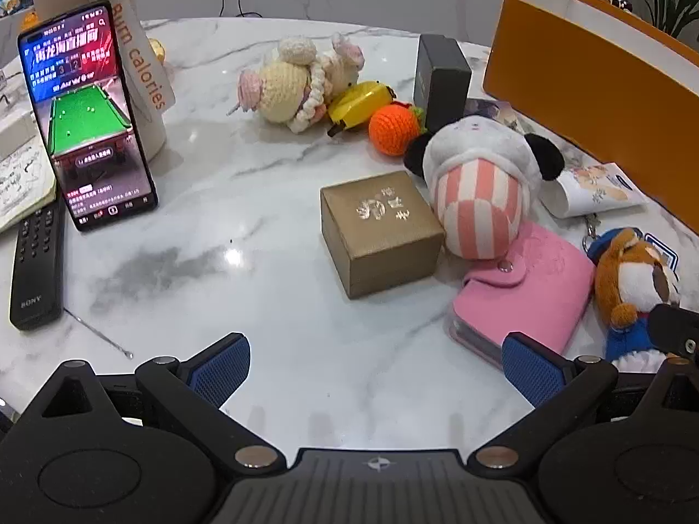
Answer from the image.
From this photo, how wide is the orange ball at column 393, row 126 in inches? ~1.5 in
